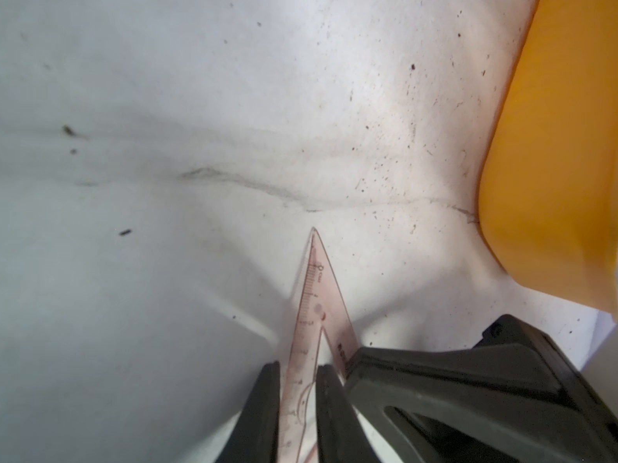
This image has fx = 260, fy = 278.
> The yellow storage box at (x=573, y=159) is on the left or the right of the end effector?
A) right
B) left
A)
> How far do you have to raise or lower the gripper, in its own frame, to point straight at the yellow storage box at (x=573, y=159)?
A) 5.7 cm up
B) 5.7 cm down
A)
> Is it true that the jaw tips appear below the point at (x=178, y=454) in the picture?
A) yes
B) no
B)
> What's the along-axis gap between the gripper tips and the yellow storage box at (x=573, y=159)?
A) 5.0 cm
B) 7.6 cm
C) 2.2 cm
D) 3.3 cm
B)
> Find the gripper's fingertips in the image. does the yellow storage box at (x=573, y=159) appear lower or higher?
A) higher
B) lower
A)
